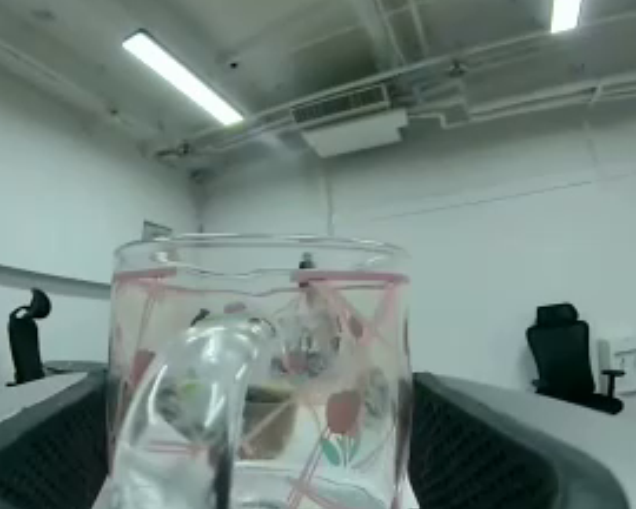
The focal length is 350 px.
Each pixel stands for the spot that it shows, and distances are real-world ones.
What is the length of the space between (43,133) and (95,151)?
1.893 ft

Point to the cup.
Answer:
(267, 319)

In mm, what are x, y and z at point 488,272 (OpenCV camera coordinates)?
(1492, 173, 3050)

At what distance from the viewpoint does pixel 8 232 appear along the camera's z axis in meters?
2.247

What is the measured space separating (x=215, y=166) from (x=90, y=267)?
210.7 cm

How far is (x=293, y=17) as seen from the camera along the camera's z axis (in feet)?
8.293

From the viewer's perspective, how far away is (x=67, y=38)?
7.085 ft

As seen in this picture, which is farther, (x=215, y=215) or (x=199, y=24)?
(x=215, y=215)

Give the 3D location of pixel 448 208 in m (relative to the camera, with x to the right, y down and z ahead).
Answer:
(1.225, -0.409, 3.271)

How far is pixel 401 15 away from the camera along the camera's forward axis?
8.525 feet

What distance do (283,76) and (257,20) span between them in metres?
0.758

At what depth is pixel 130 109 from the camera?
2.935 meters

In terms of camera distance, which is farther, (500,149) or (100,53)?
(500,149)

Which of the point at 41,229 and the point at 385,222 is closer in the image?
the point at 41,229

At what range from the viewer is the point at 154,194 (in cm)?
376.6

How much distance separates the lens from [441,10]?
260.4 cm

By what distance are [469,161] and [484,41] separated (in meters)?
1.179

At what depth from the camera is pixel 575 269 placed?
9.037 ft
